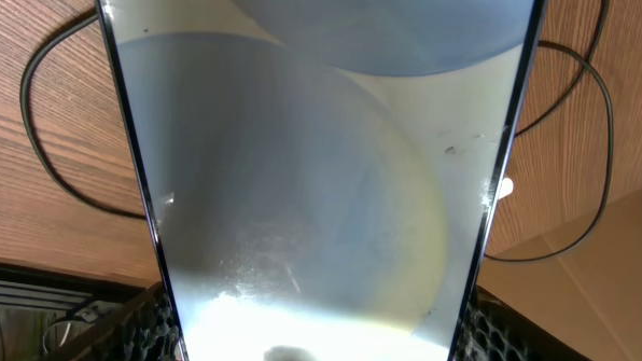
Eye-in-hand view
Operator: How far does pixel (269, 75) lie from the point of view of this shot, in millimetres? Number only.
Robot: 65
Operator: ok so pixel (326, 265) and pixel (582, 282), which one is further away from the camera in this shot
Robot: pixel (582, 282)
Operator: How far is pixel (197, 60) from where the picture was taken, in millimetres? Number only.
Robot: 65
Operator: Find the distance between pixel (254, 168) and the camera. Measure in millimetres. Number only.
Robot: 73
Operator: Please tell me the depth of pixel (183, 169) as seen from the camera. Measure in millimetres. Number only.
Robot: 74
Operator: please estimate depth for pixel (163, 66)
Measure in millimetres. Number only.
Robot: 66
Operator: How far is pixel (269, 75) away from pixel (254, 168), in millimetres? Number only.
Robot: 19
